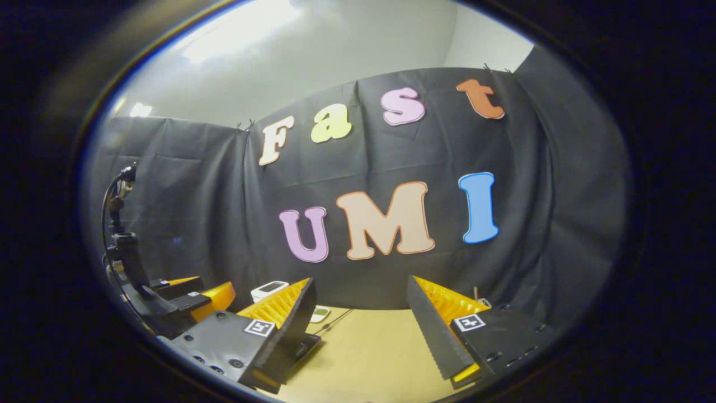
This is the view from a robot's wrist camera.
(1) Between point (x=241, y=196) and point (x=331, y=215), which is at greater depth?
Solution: Probably point (x=241, y=196).
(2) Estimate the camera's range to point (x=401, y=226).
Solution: It's 73.6 centimetres away.
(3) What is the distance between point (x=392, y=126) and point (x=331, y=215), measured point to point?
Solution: Straight line: 54.1 centimetres.
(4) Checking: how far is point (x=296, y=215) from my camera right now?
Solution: It's about 83.9 centimetres away.
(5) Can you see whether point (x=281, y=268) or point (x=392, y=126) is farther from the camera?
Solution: Point (x=281, y=268) is the more distant one.
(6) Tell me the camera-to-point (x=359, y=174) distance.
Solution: The depth is 77.7 centimetres.
